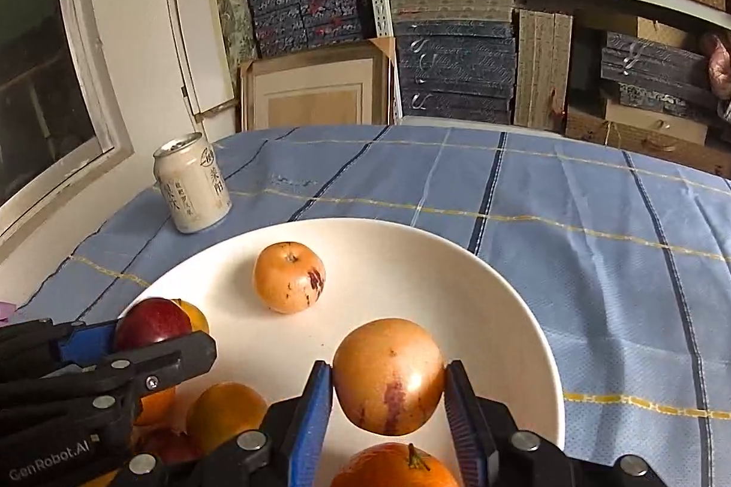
- Using the yellow fruit at (390, 376) as the origin, is the pale orange fruit at (289, 277) up or down along the image's vertical axis?
- Up
- Against the blue cloth at (602, 198), is the yellow fruit at (390, 376) down or up in the picture?
- Down
- From this view, does the pale orange fruit at (289, 277) appear narrower than 2.7 cm?
- No
- which direction does the blue cloth at (602, 198) have to move sideways to be centered in the pic?
- Left
- If the robot picked up the blue cloth at (602, 198), which horizontal direction would it need to carry it to reach the pale orange fruit at (289, 277)?
- Left
- What depth direction, closer to the camera or farther from it, takes the blue cloth at (602, 198) to the yellow fruit at (390, 376)?
- Closer
- Which direction, right or left, gets the yellow fruit at (390, 376) over to the blue cloth at (602, 198)?
- Right
